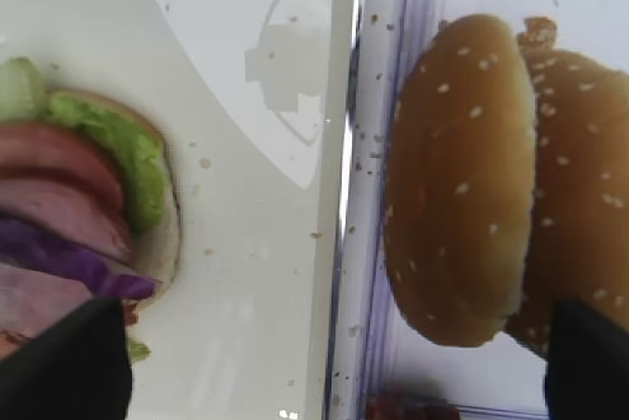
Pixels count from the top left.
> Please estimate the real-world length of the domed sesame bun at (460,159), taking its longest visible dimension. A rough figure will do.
8 cm
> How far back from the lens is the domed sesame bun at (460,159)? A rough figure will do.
14 cm
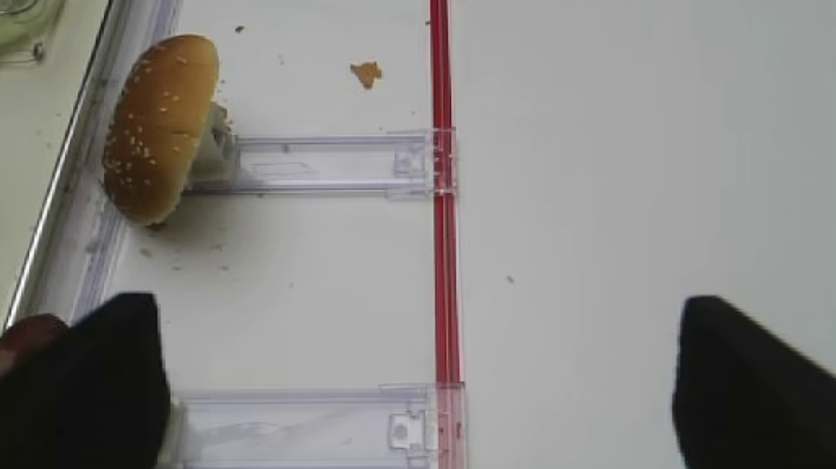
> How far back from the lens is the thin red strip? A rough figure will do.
36 cm
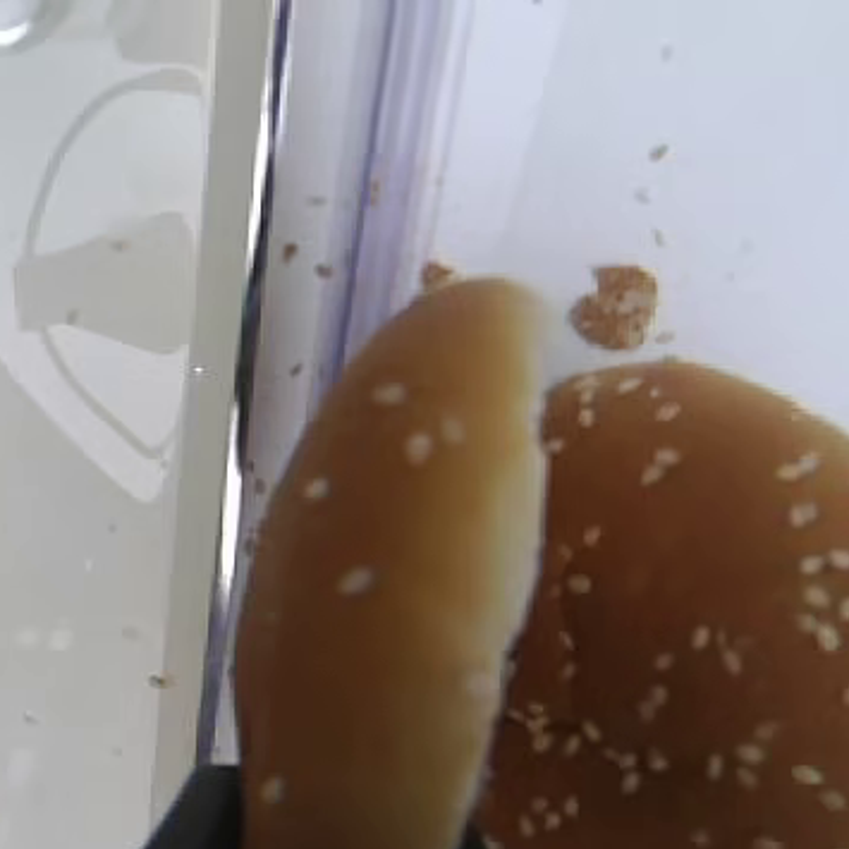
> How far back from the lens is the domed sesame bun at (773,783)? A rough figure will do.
12 cm
